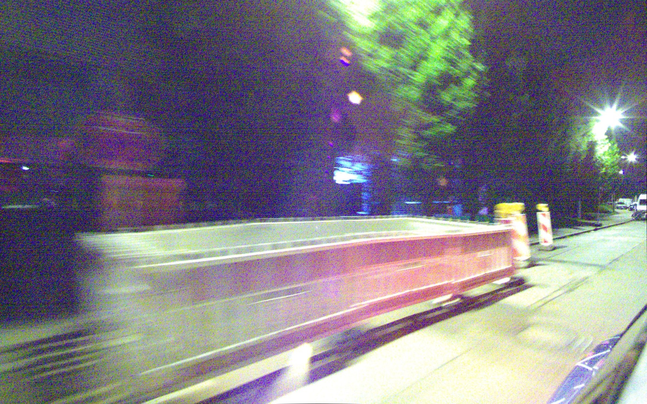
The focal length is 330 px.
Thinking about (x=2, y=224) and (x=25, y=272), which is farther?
(x=2, y=224)

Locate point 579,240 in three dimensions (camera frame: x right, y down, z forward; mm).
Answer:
(10358, 1637, 13293)

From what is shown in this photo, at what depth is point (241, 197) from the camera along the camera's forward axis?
340 inches

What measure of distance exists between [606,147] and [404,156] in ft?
79.4

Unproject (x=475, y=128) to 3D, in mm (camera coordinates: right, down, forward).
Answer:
(5920, -2538, 12641)

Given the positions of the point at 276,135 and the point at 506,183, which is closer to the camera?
the point at 276,135

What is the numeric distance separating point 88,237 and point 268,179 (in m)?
5.34

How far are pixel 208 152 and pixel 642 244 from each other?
15128 mm

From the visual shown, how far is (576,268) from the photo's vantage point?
765 cm

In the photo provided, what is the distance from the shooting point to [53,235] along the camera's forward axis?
32.9 feet

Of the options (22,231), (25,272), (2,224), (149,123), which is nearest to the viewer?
(25,272)

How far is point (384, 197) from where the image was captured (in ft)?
39.6

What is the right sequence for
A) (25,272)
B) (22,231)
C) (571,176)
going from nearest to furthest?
1. (25,272)
2. (22,231)
3. (571,176)

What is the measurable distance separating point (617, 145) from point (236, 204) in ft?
124

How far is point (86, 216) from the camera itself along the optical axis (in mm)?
17205

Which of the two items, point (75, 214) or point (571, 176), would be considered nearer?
point (75, 214)

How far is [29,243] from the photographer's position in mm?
8751

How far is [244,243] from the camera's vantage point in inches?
204

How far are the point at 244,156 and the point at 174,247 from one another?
13.2 ft

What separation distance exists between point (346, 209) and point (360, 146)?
1537 cm

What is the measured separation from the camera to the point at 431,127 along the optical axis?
35.3ft

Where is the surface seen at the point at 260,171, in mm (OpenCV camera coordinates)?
(-1382, -600, 7850)

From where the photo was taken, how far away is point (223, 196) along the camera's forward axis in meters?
8.62
